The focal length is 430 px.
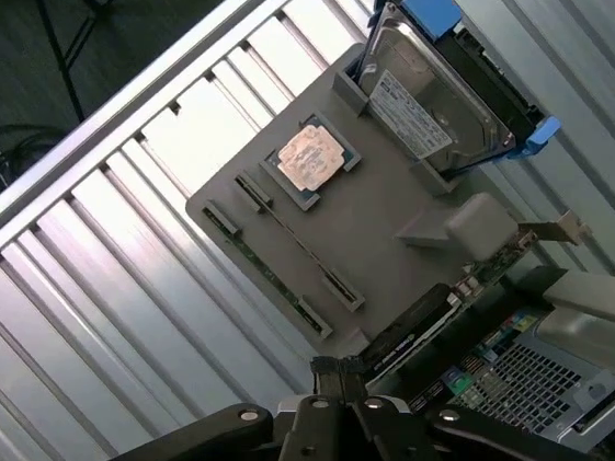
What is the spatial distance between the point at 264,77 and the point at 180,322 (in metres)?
0.223

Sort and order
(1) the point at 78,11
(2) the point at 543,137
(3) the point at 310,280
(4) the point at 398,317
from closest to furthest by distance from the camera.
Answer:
(2) the point at 543,137 < (4) the point at 398,317 < (3) the point at 310,280 < (1) the point at 78,11

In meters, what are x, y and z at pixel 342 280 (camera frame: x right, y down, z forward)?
(0.028, 0.041, 0.346)

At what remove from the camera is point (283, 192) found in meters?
0.360

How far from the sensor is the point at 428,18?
213 millimetres

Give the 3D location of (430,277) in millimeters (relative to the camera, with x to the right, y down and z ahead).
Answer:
(104, 40, 363)

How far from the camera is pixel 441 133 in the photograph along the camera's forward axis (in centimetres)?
27.3

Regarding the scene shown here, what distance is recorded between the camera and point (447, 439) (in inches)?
3.76

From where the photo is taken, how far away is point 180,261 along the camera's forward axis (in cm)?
37.2

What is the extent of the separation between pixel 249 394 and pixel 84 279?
174 millimetres

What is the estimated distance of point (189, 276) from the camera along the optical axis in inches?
14.61

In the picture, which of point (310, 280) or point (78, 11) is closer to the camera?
point (310, 280)

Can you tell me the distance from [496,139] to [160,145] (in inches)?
10.54

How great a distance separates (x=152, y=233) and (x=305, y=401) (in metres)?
0.297

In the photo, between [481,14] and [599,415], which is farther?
[481,14]

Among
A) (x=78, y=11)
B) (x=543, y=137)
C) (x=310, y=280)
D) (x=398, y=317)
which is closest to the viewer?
(x=543, y=137)

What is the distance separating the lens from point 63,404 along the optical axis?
1.216 ft

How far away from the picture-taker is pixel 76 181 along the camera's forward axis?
1.211 feet

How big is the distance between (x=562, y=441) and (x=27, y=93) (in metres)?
1.415

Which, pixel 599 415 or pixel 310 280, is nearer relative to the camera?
pixel 599 415

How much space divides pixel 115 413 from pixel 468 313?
1.048 feet

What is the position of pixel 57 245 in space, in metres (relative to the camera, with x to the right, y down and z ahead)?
(-0.215, 0.013, 0.370)

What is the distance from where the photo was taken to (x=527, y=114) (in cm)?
21.8
